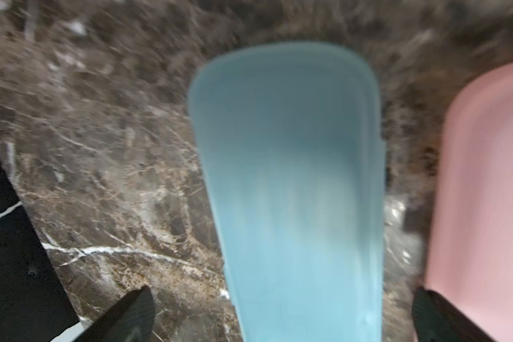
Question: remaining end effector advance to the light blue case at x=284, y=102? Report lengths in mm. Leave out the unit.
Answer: 48

